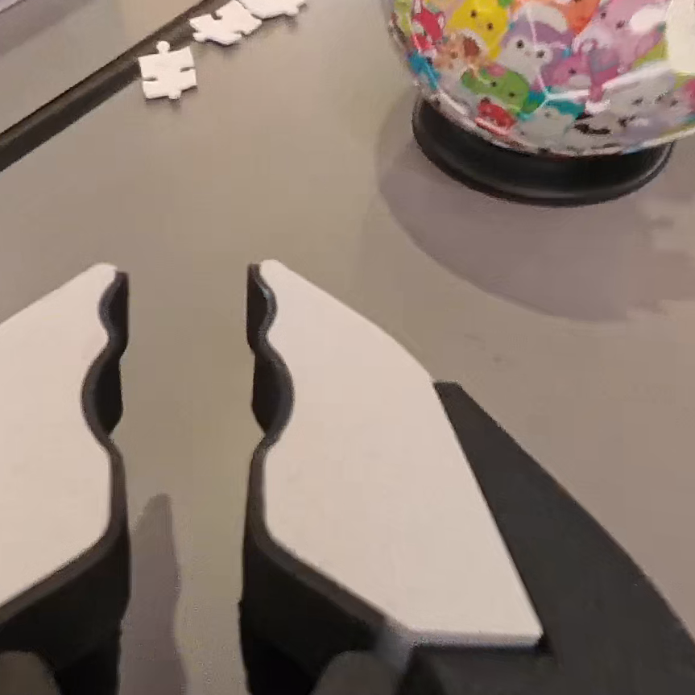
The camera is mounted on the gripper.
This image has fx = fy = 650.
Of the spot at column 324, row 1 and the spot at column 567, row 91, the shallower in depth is the spot at column 567, row 91.
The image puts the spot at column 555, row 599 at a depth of 2.9 in.
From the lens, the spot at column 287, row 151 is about 10.1 in away.
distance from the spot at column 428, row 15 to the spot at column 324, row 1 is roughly 6.0 in
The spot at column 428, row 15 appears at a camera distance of 7.5 in.
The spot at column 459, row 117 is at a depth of 8.7 in.
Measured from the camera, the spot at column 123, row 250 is 8.8 in away.
